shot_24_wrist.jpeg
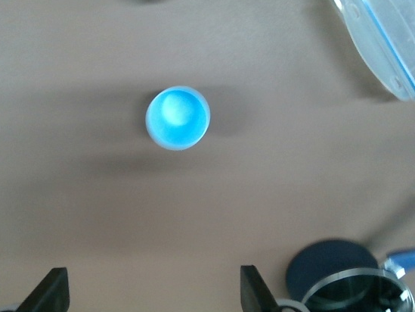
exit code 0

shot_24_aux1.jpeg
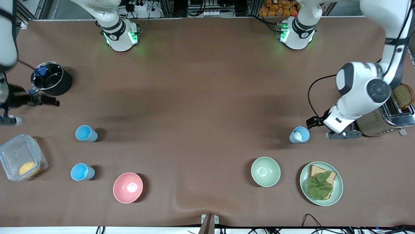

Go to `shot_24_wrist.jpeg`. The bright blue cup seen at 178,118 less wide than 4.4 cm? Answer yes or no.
No
